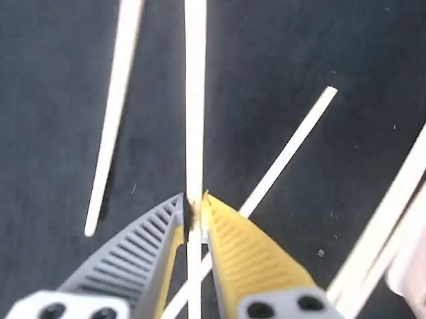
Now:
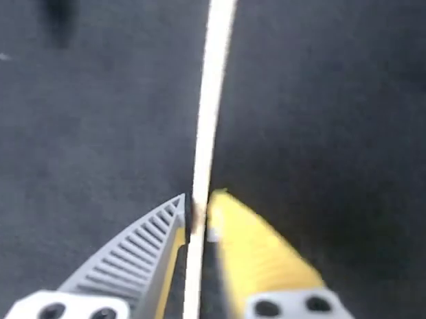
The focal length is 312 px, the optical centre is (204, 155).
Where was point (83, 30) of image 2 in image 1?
out of view
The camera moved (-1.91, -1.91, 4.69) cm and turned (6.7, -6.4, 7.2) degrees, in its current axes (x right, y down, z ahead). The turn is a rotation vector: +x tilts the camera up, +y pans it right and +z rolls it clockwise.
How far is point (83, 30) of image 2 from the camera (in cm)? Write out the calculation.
Same point in image 1: out of view, so can't triangulate
Estimated depth ≈ 10.7 cm
